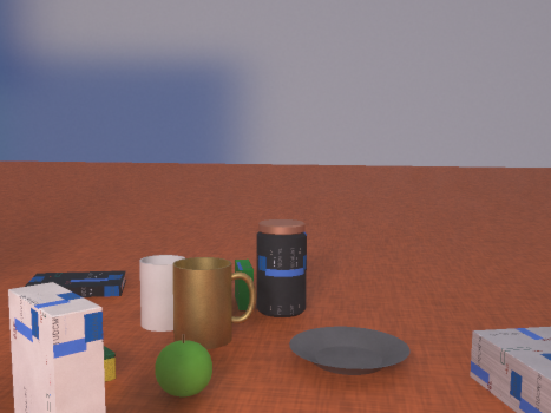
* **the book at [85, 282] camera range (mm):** 1126
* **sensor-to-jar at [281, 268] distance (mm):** 979
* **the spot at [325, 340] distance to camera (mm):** 862
